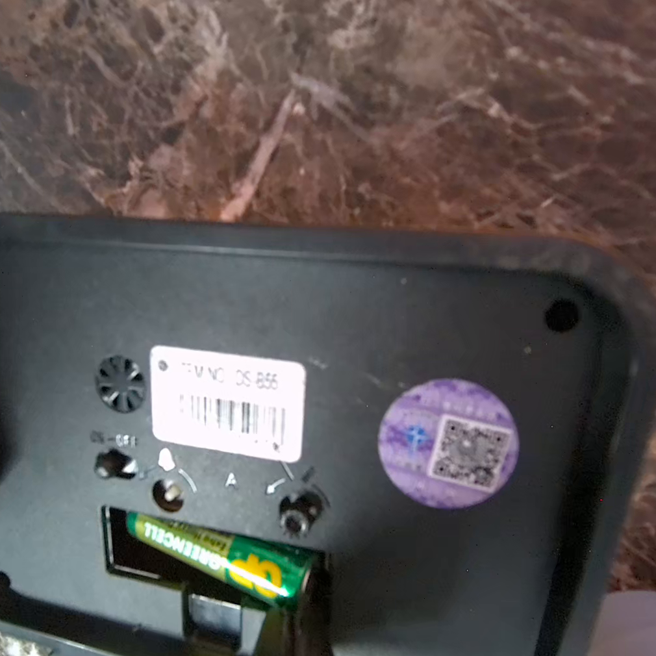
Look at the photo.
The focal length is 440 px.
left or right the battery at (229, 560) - left
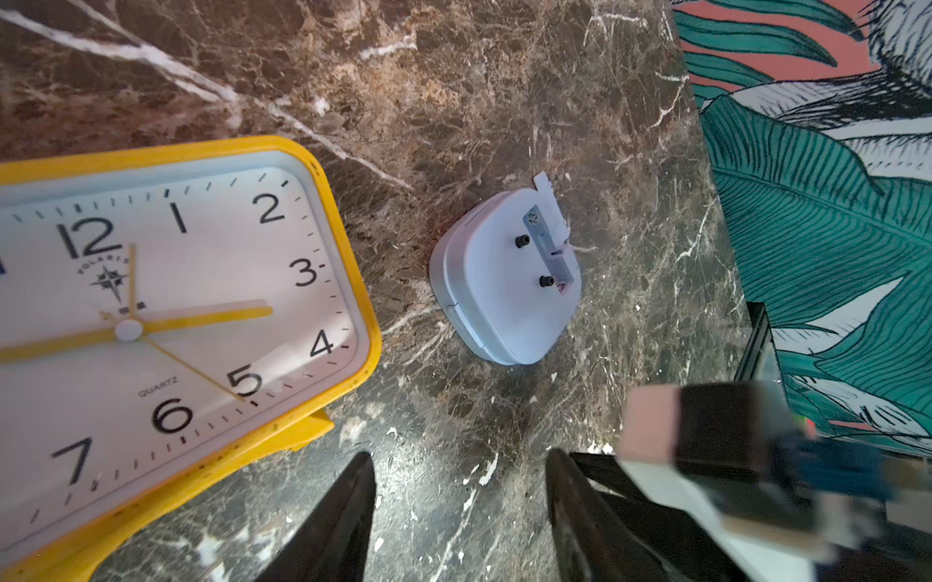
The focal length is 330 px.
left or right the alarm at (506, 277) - right
